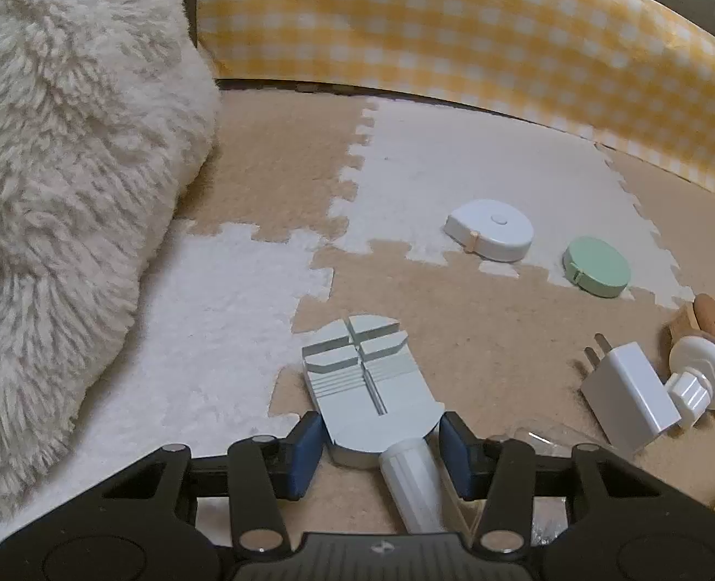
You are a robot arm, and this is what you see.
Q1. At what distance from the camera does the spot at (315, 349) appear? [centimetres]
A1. It's 17.1 centimetres away.

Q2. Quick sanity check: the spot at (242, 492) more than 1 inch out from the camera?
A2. yes

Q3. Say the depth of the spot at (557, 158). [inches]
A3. Roughly 15.1 inches from the viewpoint.

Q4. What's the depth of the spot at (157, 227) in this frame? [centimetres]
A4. Roughly 19.9 centimetres from the viewpoint.

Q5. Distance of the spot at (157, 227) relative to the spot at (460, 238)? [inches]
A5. That's roughly 7.2 inches.

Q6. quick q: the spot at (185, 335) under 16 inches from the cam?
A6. yes

